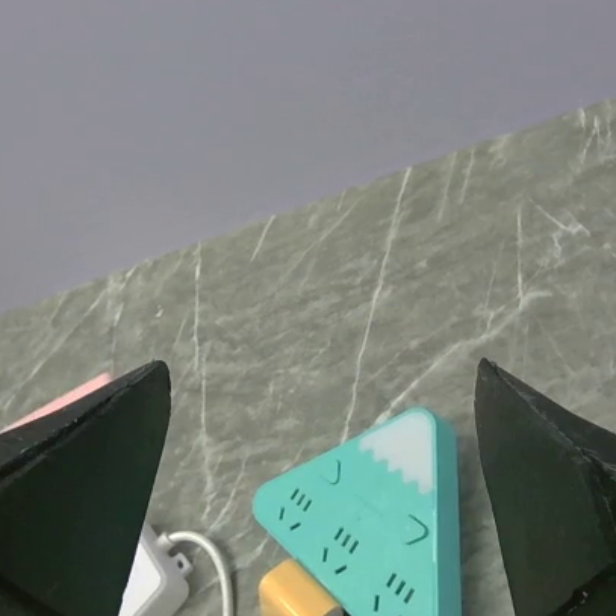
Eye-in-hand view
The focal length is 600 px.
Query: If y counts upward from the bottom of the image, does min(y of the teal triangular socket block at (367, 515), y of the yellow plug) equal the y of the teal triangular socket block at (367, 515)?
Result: No.
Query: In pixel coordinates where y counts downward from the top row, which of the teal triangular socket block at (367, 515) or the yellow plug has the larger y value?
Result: The yellow plug.
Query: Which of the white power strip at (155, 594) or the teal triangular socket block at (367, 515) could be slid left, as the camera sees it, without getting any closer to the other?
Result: The white power strip.
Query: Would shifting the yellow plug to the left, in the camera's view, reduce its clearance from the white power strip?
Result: Yes.
